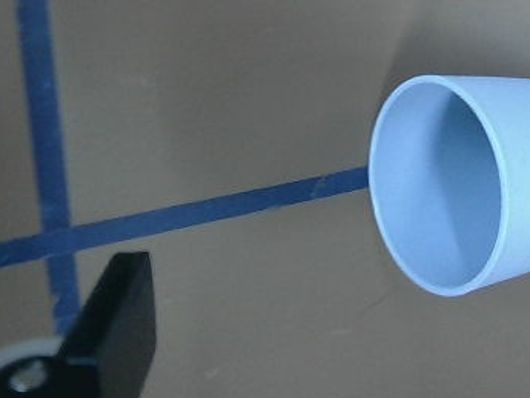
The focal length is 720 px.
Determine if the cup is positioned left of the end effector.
Nope
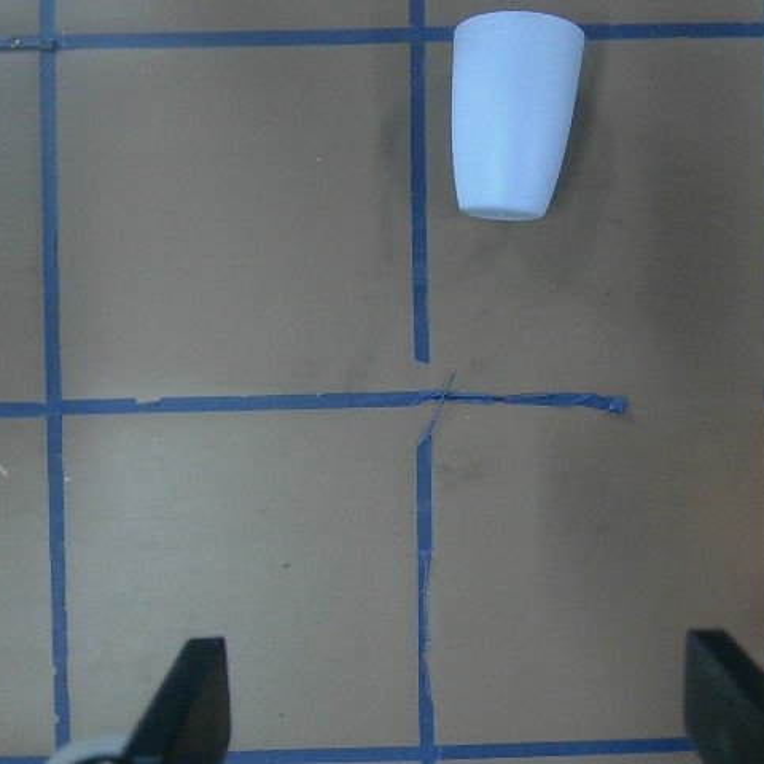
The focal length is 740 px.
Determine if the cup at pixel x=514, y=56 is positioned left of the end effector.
Nope
